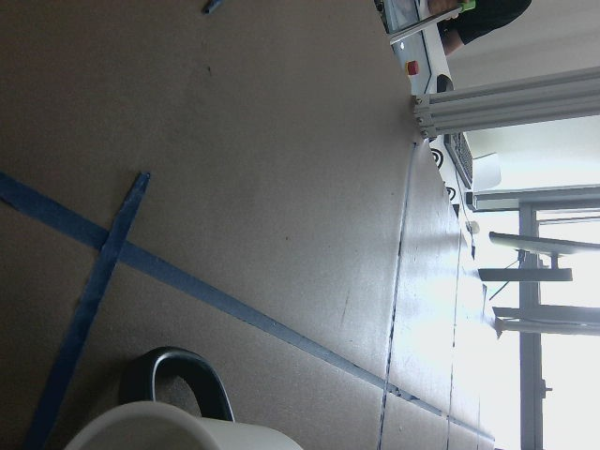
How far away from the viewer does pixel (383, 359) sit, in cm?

50.1 cm

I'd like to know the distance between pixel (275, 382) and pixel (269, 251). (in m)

0.088 m

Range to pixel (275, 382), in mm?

308 mm

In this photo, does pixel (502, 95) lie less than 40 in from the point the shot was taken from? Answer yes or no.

yes

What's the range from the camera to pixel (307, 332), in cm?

35.3 cm

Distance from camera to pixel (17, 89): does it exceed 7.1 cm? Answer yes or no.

yes

